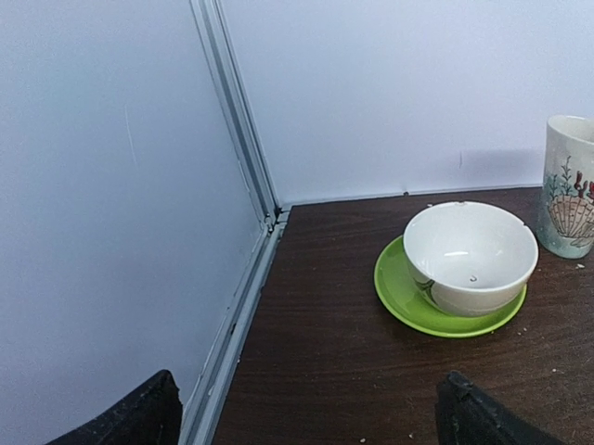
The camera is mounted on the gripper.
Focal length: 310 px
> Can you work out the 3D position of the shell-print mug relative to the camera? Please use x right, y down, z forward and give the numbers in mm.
261, -25, 236
